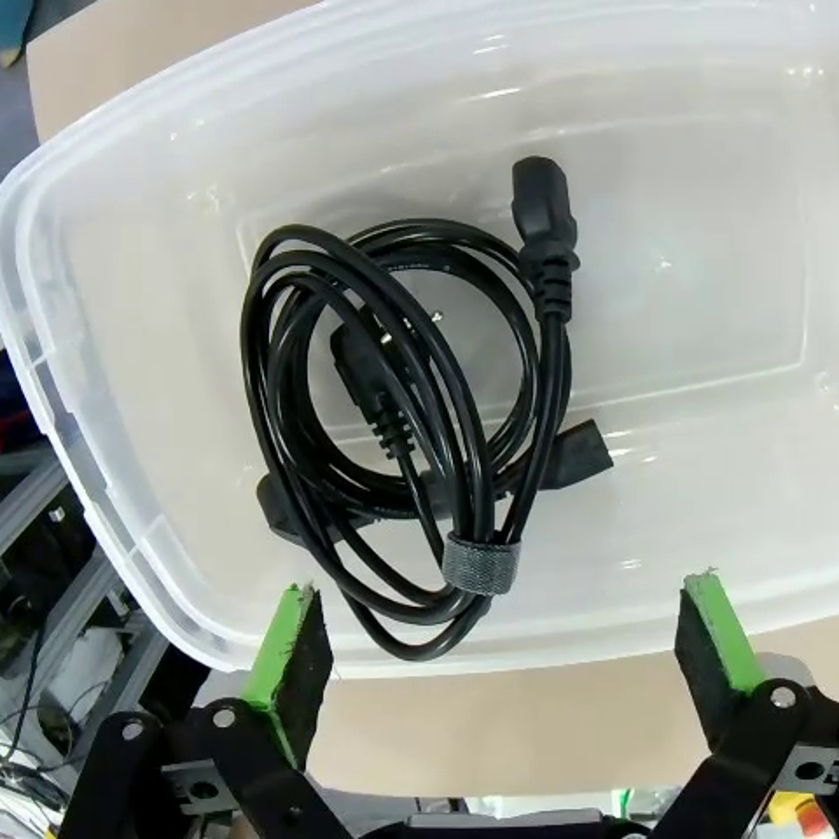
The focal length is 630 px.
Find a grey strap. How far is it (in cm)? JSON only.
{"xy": [479, 568], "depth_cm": 17.1}
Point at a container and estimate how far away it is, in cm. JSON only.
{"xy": [810, 182], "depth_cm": 23.1}
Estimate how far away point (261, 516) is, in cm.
28.7
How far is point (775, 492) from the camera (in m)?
0.248
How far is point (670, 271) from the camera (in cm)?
25.6
